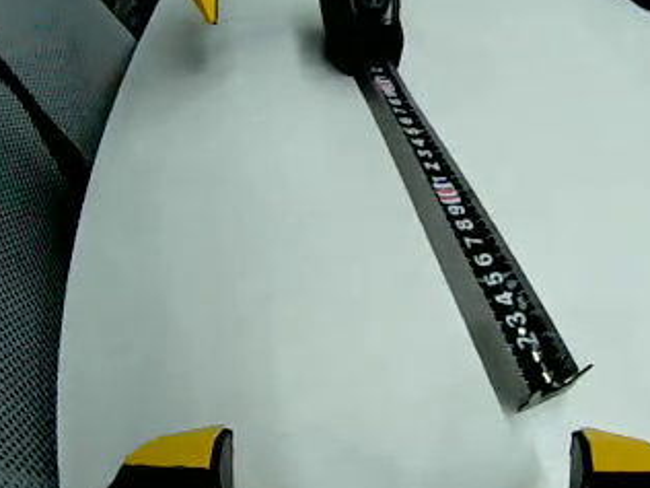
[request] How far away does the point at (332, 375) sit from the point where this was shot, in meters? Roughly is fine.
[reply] 0.16 m.
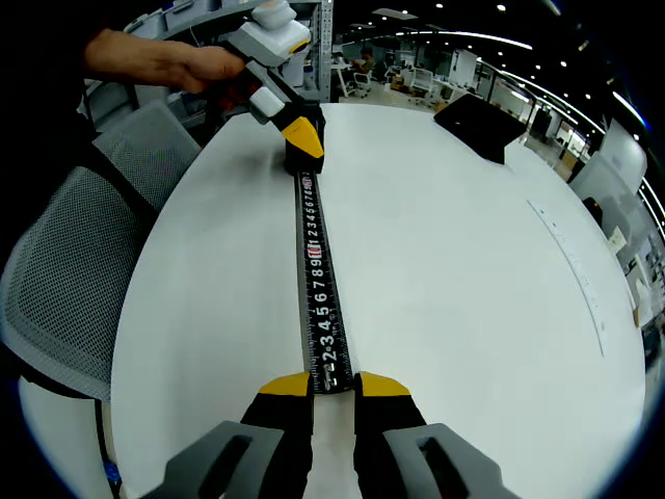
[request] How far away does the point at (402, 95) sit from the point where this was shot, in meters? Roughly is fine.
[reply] 3.34 m.
